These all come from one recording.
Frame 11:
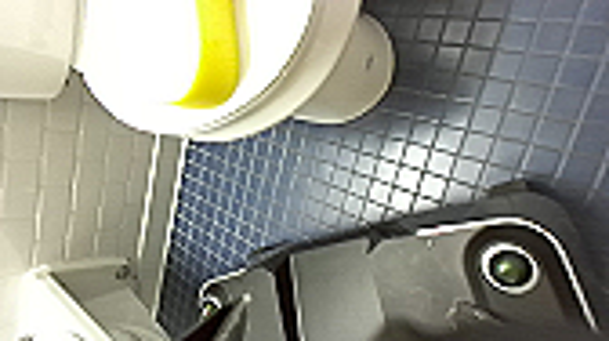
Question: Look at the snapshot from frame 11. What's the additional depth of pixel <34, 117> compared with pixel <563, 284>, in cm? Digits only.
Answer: 45.0

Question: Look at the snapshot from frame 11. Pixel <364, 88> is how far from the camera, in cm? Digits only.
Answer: 62.4

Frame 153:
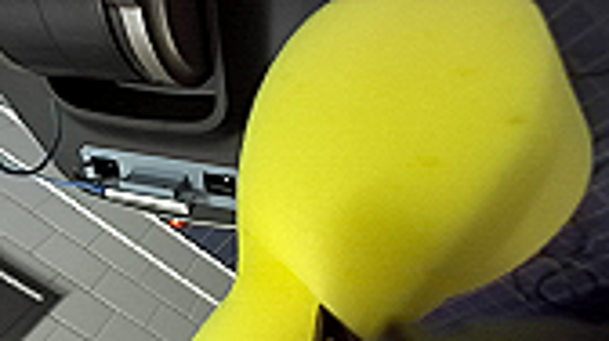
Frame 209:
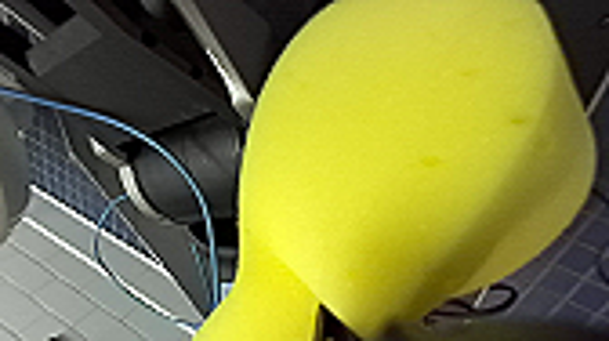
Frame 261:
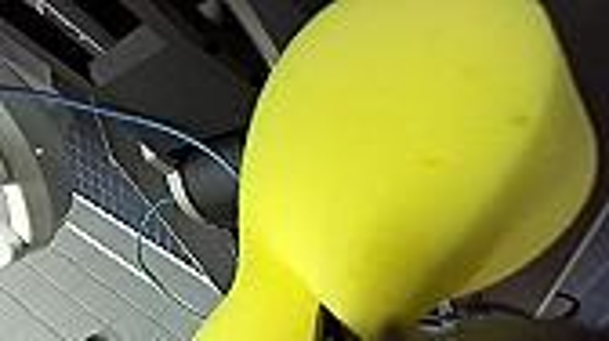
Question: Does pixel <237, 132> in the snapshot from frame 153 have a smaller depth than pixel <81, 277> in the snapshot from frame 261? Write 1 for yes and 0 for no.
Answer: 1

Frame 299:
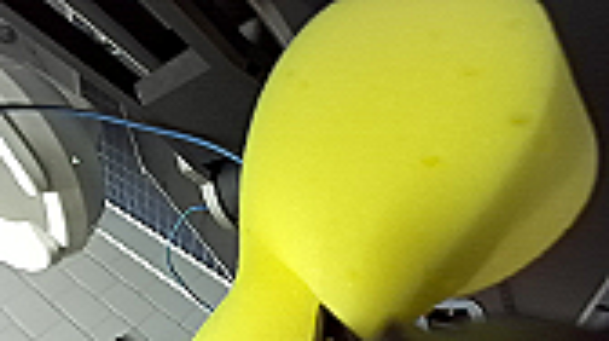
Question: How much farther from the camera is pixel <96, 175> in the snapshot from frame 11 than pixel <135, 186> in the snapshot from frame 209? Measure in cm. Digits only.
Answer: 65.5

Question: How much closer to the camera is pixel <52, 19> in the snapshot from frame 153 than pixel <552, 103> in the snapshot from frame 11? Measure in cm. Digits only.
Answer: 33.7

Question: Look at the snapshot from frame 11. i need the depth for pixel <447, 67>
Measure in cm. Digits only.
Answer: 63.9

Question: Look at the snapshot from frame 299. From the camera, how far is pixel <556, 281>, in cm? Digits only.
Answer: 25.2

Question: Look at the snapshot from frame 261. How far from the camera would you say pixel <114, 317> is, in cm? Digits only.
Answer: 83.0

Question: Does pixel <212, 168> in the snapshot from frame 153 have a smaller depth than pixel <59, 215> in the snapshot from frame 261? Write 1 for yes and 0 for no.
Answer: 1

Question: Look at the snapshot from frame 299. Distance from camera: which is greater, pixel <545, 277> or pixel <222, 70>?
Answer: pixel <545, 277>

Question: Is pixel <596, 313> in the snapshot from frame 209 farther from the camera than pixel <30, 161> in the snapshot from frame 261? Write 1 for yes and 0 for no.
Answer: 1

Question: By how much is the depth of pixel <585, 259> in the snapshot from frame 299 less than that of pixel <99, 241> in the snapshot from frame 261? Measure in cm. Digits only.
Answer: 77.1

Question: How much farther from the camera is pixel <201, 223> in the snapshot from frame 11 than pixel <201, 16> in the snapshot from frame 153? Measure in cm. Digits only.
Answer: 82.4

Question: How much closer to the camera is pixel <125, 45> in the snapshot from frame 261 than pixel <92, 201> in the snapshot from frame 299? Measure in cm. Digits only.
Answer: 32.9

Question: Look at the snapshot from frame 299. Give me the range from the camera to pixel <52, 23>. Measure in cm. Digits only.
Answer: 19.3

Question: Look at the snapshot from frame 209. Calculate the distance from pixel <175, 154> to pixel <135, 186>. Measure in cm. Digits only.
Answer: 6.9

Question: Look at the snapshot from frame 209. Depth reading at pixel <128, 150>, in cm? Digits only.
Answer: 27.8

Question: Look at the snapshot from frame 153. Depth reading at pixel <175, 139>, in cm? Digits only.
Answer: 34.8

